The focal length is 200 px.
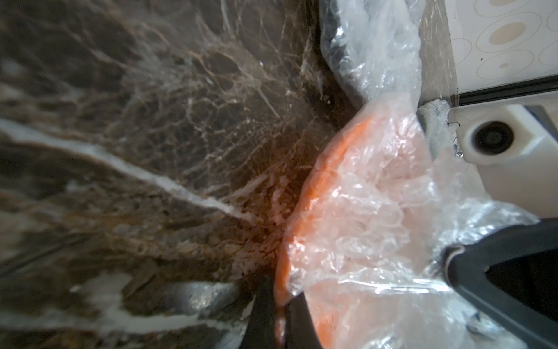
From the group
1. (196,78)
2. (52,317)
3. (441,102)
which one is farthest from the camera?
(441,102)

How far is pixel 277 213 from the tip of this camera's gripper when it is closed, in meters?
0.032

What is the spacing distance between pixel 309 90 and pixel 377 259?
94mm

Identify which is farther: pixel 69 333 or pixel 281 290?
pixel 281 290

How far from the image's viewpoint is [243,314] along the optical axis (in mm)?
92

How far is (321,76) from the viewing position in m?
0.126

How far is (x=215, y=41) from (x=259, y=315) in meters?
0.098

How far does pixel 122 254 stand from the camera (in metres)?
0.061

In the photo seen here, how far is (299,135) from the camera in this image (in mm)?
114

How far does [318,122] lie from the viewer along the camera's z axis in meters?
0.126

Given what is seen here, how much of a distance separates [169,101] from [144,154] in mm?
19

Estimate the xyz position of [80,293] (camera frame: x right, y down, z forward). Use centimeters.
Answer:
(-5.5, 3.1, 5.5)

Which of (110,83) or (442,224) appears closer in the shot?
(110,83)

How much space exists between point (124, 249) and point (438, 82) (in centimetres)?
53.6

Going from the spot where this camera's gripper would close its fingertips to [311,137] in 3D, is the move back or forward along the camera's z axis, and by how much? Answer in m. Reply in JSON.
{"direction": "forward", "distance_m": 0.026}

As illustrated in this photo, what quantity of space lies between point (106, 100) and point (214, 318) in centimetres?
8.4

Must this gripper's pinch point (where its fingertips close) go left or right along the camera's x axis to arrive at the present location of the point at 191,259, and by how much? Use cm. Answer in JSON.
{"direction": "left", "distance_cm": 3.3}

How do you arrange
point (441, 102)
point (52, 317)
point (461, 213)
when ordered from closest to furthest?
point (52, 317) < point (461, 213) < point (441, 102)

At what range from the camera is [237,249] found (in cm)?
8.8

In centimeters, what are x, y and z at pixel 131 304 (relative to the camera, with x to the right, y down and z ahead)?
(-4.6, 3.9, 6.3)

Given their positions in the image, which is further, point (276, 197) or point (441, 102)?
point (441, 102)

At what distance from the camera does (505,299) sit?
0.267 ft

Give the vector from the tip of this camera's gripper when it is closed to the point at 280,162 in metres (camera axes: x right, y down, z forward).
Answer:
(0.002, -0.056, 0.009)

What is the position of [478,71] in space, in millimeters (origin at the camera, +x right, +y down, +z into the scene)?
(609, -288, 586)

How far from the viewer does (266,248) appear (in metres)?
0.100

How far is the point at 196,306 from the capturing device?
7.7 centimetres
